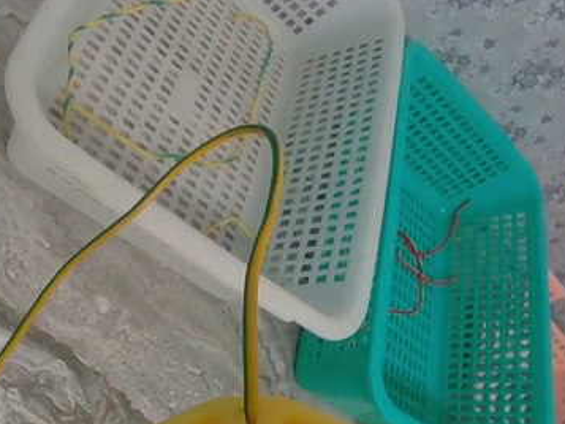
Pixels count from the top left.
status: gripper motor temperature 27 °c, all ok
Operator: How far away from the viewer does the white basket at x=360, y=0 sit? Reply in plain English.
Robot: The camera is 566 millimetres from the white basket at x=360, y=0.
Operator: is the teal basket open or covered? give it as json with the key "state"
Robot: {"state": "open"}
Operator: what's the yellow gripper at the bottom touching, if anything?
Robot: it seems to be holding a green and yellow striped wire.
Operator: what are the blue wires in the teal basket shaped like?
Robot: the wires in the teal basket are red, not blue, and they're short and curvy.
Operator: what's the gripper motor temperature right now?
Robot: the gripper motor is at 27 °c.
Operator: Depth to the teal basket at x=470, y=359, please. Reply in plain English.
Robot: 628 millimetres from the camera.
